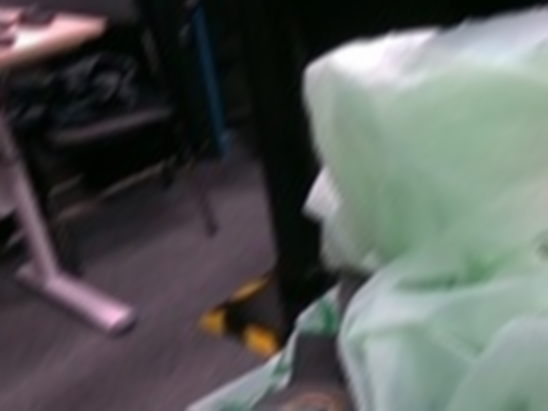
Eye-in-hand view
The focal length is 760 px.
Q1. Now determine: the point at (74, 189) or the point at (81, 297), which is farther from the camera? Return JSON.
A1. {"result": "point at (74, 189)"}

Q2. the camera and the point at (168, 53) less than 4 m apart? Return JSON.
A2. {"result": true}

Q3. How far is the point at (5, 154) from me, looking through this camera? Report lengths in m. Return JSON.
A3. {"result_m": 2.05}

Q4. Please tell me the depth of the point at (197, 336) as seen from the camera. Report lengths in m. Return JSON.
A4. {"result_m": 1.88}

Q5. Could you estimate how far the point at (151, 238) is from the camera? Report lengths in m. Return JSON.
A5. {"result_m": 2.40}

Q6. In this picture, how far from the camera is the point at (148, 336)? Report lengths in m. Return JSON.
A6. {"result_m": 1.91}

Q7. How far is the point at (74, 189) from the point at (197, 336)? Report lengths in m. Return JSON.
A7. {"result_m": 0.98}

